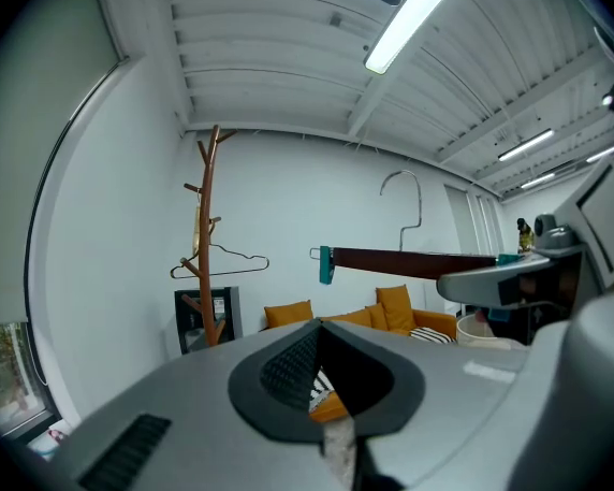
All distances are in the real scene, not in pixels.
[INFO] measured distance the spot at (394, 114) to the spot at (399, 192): 1.07 meters.
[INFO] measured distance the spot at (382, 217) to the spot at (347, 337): 2.04 meters.
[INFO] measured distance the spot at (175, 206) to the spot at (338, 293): 1.83 meters.
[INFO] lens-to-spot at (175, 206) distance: 1.32 meters.
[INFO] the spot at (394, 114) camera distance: 1.55 meters.
